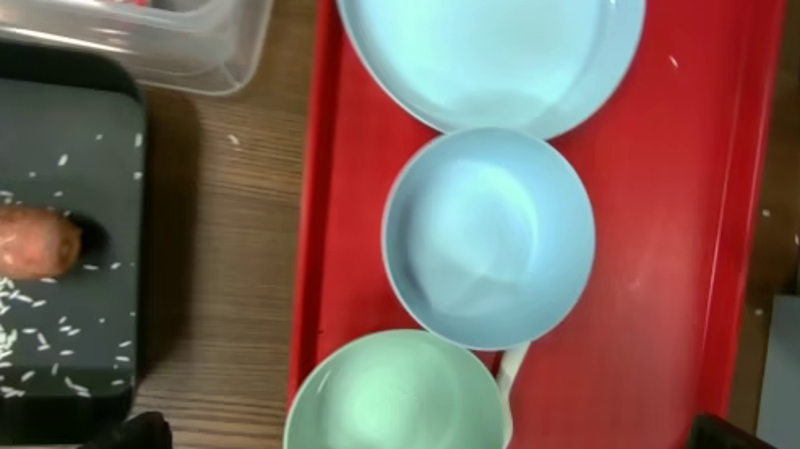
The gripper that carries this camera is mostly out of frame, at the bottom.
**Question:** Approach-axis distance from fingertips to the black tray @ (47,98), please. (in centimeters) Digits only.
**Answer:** 20.3

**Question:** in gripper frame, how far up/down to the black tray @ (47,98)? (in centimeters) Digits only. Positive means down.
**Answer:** -2.7

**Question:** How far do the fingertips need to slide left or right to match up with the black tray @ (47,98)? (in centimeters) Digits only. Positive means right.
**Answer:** -19.6

